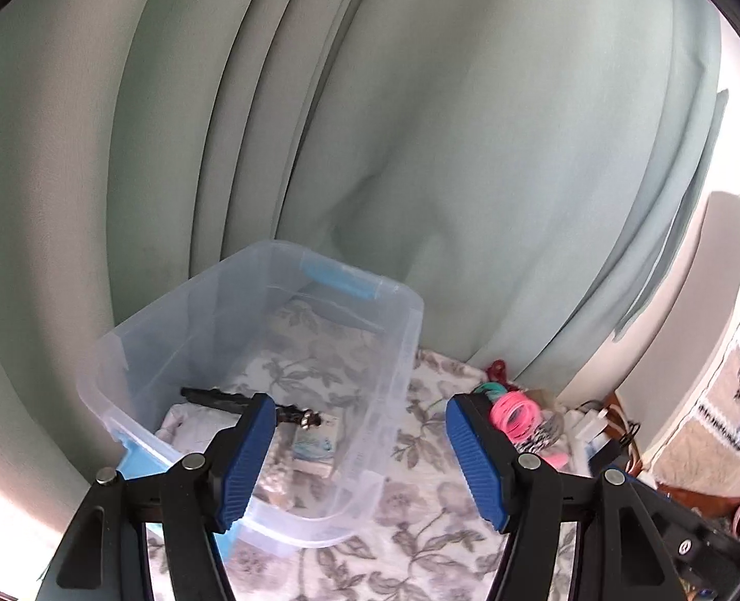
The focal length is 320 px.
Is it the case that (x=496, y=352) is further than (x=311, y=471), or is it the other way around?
(x=496, y=352)

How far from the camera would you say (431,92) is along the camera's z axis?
344 millimetres

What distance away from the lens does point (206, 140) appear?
0.270m

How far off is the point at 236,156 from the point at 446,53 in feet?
0.970

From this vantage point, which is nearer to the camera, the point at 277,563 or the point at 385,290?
the point at 277,563

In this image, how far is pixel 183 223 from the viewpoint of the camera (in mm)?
285

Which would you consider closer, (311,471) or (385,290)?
(311,471)

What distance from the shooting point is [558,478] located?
0.209 ft

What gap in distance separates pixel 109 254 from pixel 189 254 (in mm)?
115

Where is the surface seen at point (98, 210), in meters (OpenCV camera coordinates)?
(-0.167, -0.060, 0.136)

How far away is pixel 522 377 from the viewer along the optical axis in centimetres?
53.7

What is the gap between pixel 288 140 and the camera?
1.139 feet

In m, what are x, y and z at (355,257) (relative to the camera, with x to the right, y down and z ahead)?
(-0.023, -0.068, 0.504)

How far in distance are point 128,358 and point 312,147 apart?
1.148 feet

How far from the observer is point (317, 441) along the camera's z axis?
0.314 meters

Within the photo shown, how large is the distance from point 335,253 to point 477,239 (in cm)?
22.4

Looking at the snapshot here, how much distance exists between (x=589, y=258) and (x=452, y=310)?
0.239 metres

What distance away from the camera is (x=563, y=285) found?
412 mm

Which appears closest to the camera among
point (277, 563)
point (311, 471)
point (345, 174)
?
point (277, 563)

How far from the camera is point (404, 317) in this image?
33.9cm

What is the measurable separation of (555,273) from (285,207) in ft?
1.350

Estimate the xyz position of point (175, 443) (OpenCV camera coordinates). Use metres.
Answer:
(-0.159, 0.115, 0.204)

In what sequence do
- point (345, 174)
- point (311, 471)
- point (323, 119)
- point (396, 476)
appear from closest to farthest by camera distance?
1. point (311, 471)
2. point (396, 476)
3. point (323, 119)
4. point (345, 174)
